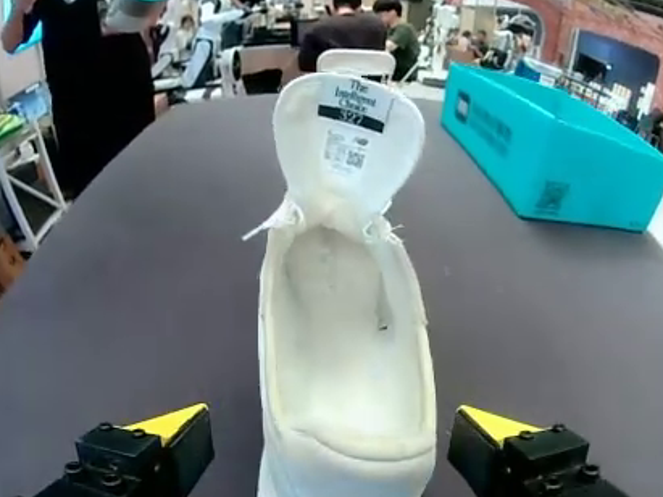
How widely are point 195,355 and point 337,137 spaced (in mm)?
182

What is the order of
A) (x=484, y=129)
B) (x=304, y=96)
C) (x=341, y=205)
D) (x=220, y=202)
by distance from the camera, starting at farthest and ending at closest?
1. (x=484, y=129)
2. (x=220, y=202)
3. (x=341, y=205)
4. (x=304, y=96)

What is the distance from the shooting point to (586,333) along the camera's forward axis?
0.816 feet

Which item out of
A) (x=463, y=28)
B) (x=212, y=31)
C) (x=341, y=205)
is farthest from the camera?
(x=463, y=28)

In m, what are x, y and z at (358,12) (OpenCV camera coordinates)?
(0.159, -1.436, 1.683)

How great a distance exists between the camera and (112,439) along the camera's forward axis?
0.211 ft

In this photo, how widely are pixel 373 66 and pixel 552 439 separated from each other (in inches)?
76.71

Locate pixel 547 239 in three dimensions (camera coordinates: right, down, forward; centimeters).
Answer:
(26.5, -1.8, 35.8)

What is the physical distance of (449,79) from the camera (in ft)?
1.921

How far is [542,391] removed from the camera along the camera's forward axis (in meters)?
0.207

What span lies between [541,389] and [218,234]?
33.5 centimetres

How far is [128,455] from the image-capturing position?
0.192 ft

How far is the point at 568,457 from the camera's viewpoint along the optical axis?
5.5 cm

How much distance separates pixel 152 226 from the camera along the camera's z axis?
358mm

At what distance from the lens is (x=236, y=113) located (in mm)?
688

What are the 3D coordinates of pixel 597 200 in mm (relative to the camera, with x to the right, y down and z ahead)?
(369, -79, 364)

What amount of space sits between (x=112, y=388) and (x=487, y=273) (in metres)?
0.346

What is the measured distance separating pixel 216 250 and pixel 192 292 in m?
0.058

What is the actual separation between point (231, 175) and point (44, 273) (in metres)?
0.282

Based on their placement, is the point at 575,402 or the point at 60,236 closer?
the point at 575,402

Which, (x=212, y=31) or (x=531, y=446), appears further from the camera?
(x=212, y=31)

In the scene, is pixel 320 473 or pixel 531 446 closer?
pixel 531 446

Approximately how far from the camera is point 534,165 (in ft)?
1.156
